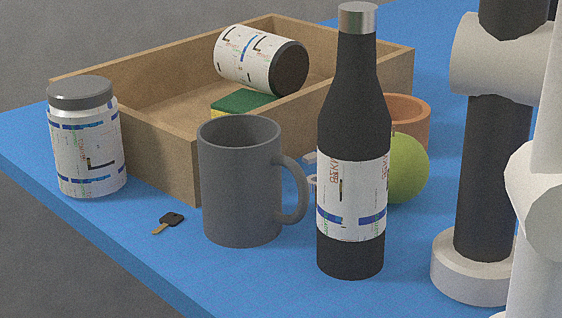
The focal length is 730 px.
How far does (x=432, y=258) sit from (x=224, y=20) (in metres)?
0.875

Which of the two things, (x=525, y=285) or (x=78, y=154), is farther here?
(x=78, y=154)

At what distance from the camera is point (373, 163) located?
1.913 feet

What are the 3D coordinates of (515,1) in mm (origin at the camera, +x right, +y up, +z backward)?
(160, 107, -499)

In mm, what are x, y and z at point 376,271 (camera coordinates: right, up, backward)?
(83, -98, -637)

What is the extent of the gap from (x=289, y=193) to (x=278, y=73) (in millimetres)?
191

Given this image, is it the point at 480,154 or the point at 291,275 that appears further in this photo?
the point at 291,275

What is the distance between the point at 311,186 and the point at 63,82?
0.900 ft

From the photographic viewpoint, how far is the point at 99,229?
2.351 feet

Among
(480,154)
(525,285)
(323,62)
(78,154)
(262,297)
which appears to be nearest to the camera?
(525,285)

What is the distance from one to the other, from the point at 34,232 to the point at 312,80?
562 mm

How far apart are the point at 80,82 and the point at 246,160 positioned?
217 millimetres

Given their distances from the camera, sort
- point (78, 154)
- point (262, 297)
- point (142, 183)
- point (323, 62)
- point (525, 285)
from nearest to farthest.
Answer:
1. point (525, 285)
2. point (262, 297)
3. point (78, 154)
4. point (142, 183)
5. point (323, 62)

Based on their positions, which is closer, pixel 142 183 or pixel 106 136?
pixel 106 136

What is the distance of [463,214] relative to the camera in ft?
1.926

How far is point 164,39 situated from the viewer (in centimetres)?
130.8

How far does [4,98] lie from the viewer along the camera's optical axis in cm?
114.1

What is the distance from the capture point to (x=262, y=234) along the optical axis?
67.7cm

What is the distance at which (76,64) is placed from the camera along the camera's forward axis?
1.206 metres

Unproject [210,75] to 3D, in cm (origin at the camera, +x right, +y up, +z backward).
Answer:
(-10.0, 11.9, -104.5)

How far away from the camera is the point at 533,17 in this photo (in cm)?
50.3

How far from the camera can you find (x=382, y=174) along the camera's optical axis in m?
0.595

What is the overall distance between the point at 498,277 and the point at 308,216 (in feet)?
0.687
